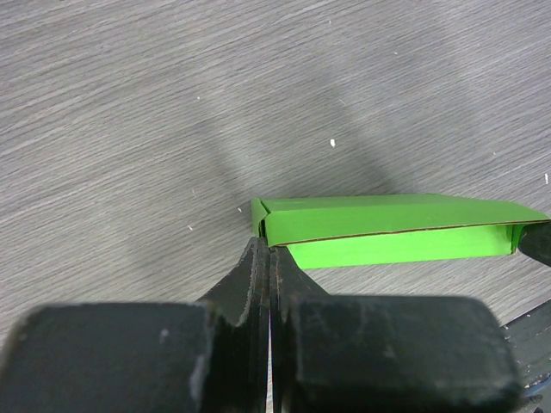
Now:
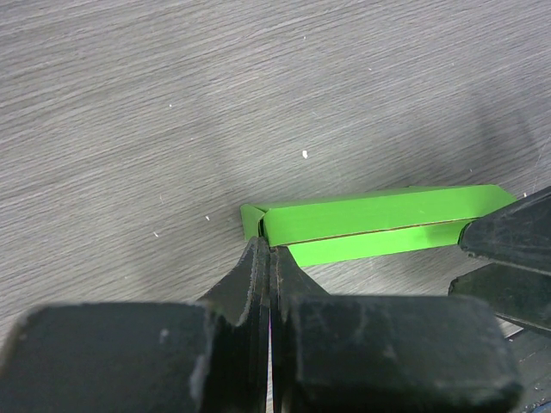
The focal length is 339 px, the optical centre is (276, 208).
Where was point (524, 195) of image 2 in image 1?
[546, 177]
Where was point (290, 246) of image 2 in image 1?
moved
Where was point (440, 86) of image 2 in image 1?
[465, 68]
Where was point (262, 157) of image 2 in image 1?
[290, 148]
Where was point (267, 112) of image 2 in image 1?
[294, 101]
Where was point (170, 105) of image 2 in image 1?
[198, 97]
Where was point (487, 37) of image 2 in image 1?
[514, 14]
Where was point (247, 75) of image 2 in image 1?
[273, 63]
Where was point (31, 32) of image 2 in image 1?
[54, 25]
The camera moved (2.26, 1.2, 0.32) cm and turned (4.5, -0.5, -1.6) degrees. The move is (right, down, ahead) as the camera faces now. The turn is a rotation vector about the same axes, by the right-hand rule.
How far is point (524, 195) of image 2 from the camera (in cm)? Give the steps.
Same point in image 1: (546, 177)
Lens distortion: small
Corrected for the turn = (546, 177) rotated by (-4.5, 0.5, 1.6) degrees = (550, 211)
Shift in x = 550 - 524 = 26 px
Pixels from centre = 550 - 276 = 274 px
Depth = (focal length × move right - pixels from centre × move ahead) / shift = (339 × 2.26 - 274 × 0.32) / 26 = (766.14 - 87.68) / 26 = 678.46 / 26 = 26.1 cm
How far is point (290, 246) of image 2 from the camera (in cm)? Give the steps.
Same point in image 1: it moved, so can't triangulate
Depth by eye ≈ 14.2 cm
